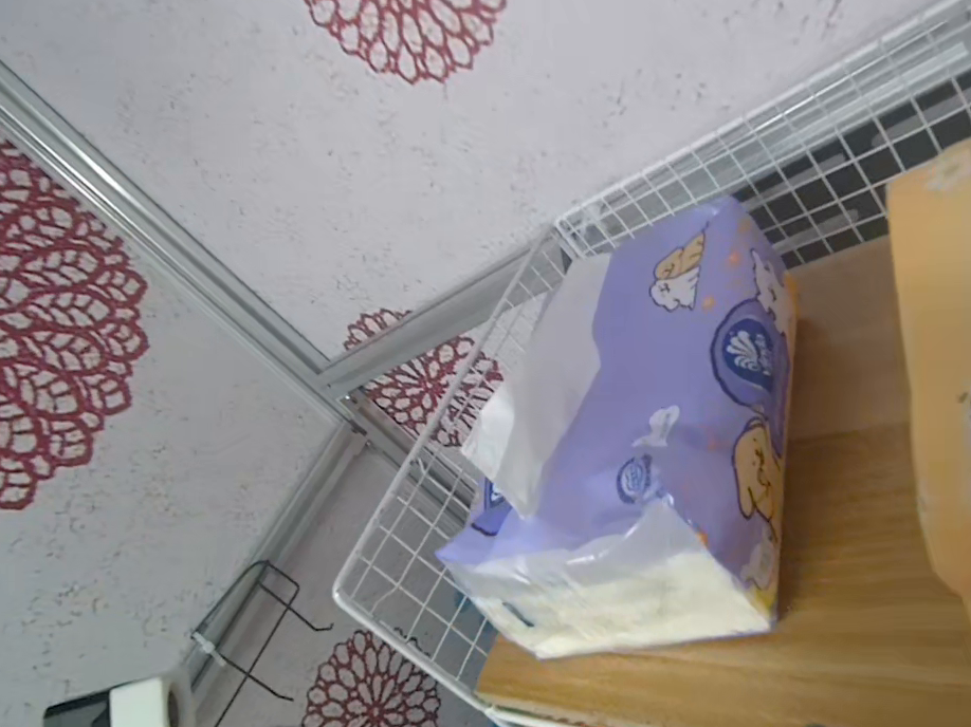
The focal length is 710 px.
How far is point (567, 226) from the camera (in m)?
0.55
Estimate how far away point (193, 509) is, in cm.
70.7
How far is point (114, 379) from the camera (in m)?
0.69
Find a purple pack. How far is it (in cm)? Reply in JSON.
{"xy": [622, 537], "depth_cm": 18.9}
